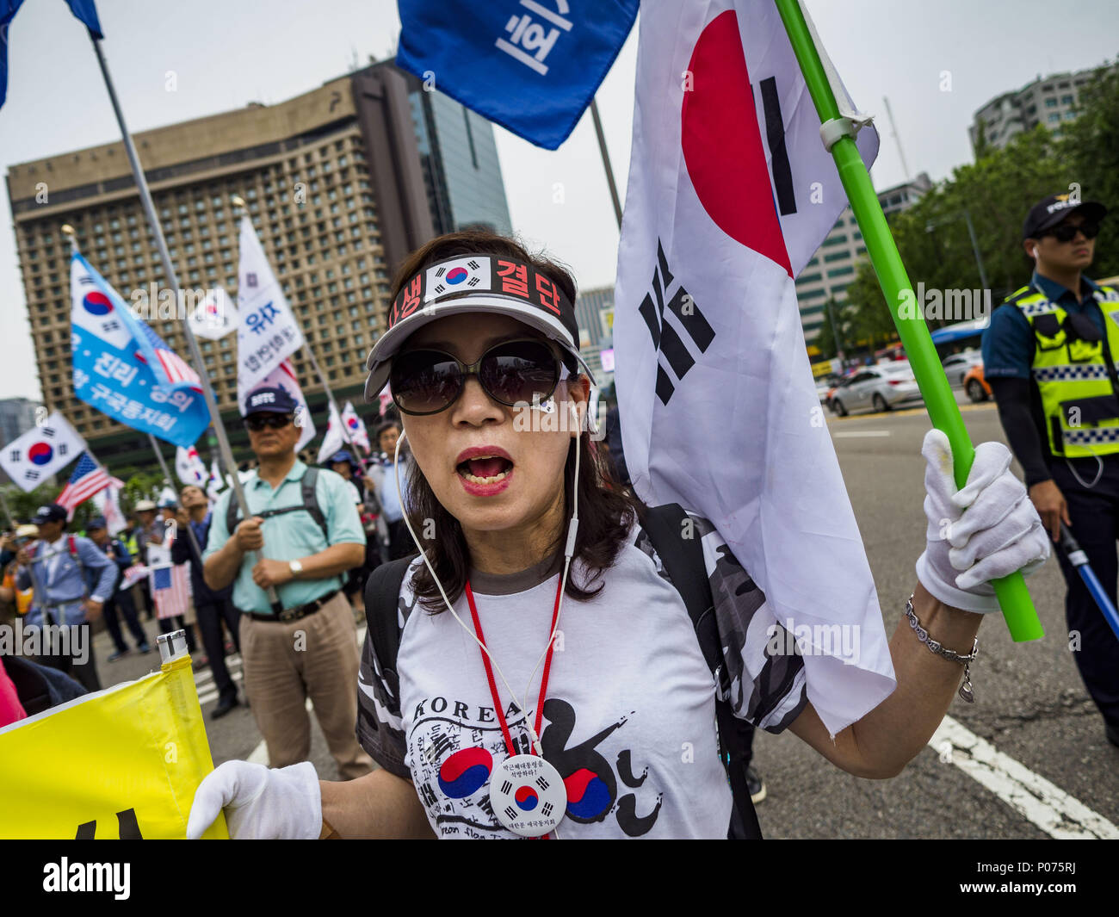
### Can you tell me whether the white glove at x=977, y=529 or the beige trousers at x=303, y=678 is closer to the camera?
white glove

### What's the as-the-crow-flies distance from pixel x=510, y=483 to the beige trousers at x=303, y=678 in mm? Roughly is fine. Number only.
1273

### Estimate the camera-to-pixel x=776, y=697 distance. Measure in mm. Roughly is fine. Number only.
621

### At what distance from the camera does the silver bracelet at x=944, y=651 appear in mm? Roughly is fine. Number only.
575

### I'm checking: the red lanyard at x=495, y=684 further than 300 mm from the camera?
Yep

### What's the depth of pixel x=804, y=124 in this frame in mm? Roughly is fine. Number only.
658

